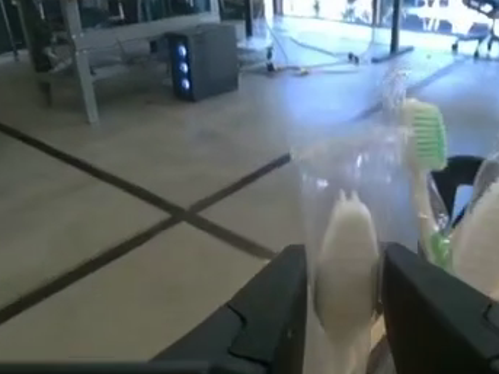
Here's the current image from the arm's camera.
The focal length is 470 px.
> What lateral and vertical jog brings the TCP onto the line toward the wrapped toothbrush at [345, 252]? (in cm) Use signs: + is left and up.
[+0.2, +0.6]
